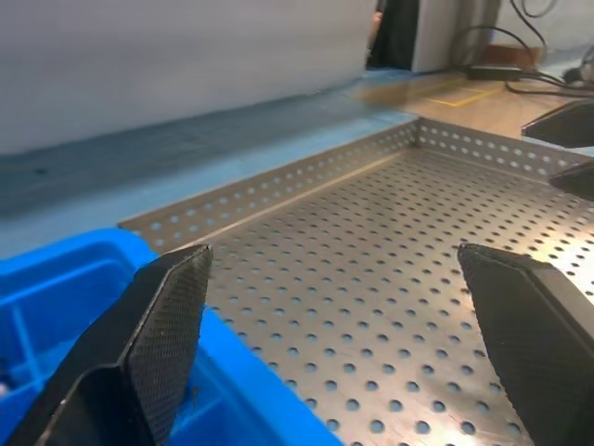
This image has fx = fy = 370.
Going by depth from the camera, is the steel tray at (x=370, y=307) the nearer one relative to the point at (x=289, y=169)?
Yes

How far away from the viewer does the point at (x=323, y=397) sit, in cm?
17.1 centimetres

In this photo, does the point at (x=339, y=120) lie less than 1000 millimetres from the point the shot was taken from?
Yes

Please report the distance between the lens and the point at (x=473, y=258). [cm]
9.4 centimetres

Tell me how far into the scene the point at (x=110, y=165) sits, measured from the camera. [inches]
16.2 inches

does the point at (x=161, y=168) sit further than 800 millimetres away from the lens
No

